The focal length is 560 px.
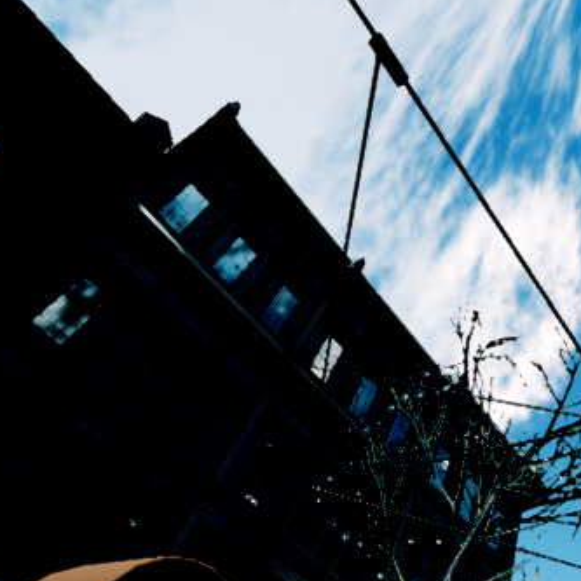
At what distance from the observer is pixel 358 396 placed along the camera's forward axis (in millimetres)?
15098

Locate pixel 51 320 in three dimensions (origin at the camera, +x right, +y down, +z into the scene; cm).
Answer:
(-405, 60, 1084)

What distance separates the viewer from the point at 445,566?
1435 centimetres

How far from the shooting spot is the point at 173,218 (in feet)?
43.9

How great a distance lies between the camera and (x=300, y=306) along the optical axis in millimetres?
14881

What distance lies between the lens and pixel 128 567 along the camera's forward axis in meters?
6.09

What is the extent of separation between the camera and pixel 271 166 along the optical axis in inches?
589

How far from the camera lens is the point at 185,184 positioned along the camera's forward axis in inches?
549

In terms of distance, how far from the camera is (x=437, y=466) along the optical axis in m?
15.7

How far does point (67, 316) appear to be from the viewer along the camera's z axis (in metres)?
11.0
